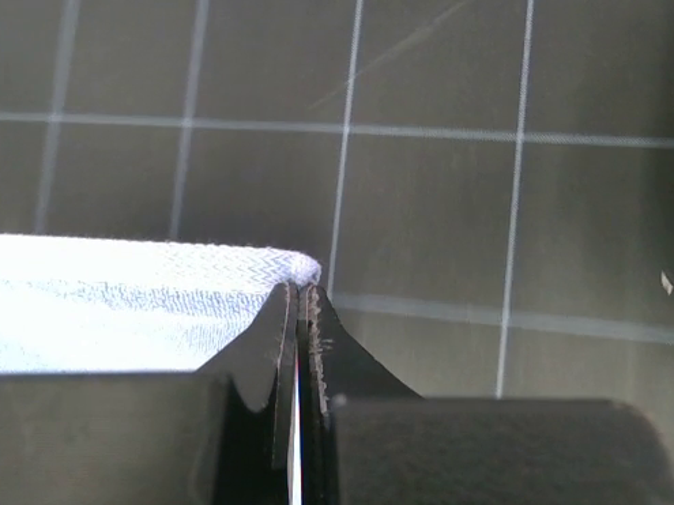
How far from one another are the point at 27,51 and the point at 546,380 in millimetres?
417

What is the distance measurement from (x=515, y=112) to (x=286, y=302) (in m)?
0.25

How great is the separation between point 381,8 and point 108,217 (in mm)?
228

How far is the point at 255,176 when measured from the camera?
0.34 m

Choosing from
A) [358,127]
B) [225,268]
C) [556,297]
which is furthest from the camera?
[358,127]

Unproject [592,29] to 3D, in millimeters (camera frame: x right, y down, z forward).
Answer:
(151, -132, 316)

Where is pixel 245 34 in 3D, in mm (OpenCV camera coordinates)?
(-61, -146, 349)

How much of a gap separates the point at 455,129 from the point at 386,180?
0.05m

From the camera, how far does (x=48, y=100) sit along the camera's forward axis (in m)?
0.37

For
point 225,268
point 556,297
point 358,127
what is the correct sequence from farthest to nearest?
point 358,127 > point 556,297 > point 225,268

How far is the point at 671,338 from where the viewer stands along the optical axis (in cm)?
30.1

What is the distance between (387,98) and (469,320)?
0.14 metres

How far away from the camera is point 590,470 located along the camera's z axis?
0.105 ft

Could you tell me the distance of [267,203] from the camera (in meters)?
0.34

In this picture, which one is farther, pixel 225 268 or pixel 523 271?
pixel 523 271

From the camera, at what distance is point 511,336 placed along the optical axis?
1.028 feet

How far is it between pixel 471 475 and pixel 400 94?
321mm

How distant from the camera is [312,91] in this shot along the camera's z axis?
0.34 metres

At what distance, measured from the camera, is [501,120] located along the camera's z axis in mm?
321

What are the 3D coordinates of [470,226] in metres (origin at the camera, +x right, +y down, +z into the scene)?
(0.079, -0.016, 0.320)

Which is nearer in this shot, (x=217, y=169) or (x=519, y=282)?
(x=519, y=282)

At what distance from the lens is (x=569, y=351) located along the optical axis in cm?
30.8
